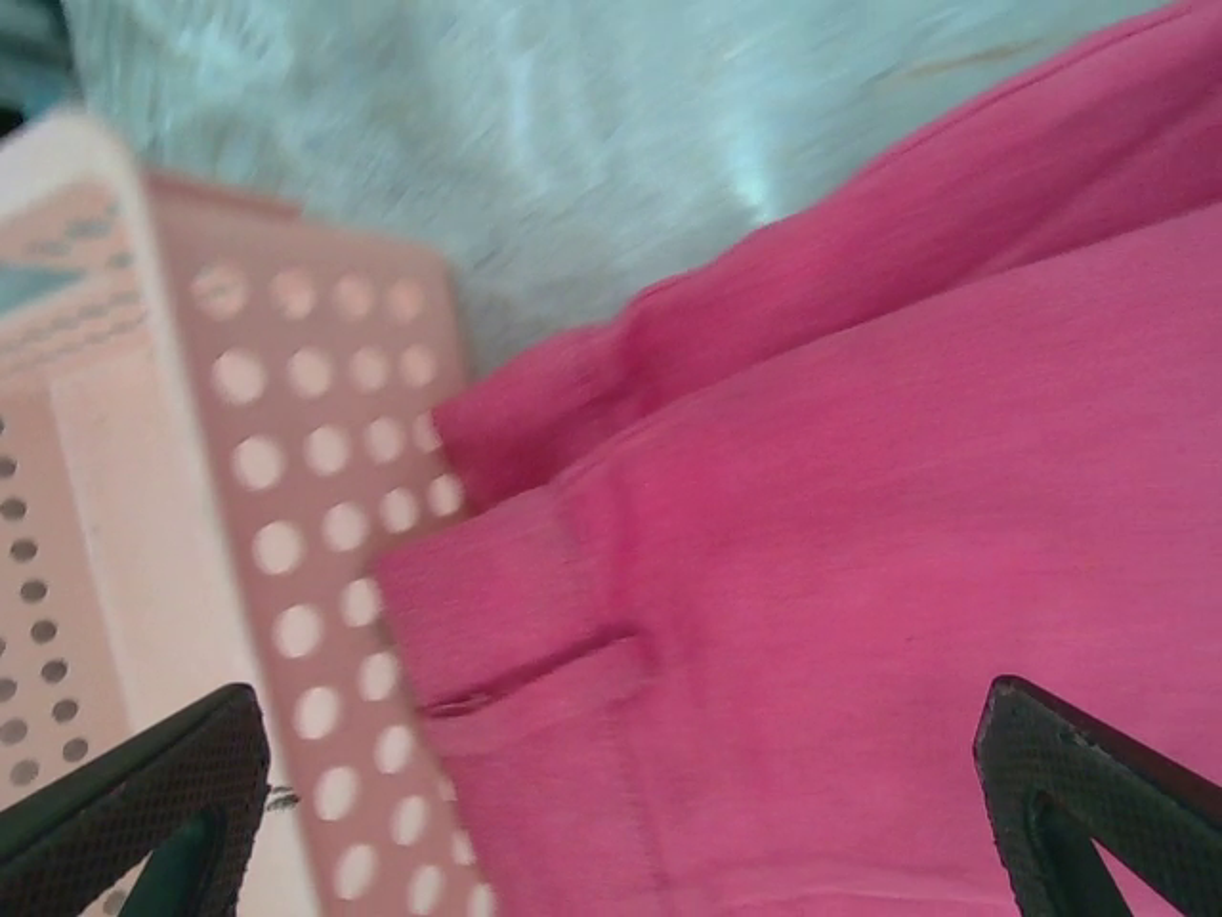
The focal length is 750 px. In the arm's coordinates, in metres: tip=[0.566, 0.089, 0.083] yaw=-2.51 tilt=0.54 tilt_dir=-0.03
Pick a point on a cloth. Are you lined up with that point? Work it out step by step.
Cloth: pixel (888, 459)
Spot straight below the gripper: (758, 583)
Error right in the image ~ 0.024 m
Error up in the image ~ 0.027 m
Image right, in the arm's axes = (cos(yaw), sin(yaw)) = (cos(-2.51), sin(-2.51)) = (-0.807, -0.590)
Image up, in the arm's axes = (-sin(yaw), cos(yaw)) = (0.590, -0.807)
Move = error right * image right + error up * image up = 0.024 * (-0.807, -0.590) + 0.027 * (0.590, -0.807) = (-0.003, -0.036) m
Target = tip + move = (0.566, 0.089) + (-0.003, -0.036) = (0.563, 0.053) m
Length of the move = sqrt((-0.003)**2 + (-0.036)**2) = 0.036 m
Lined up (within 0.02 m)? 0.036 >= 0.02, so no
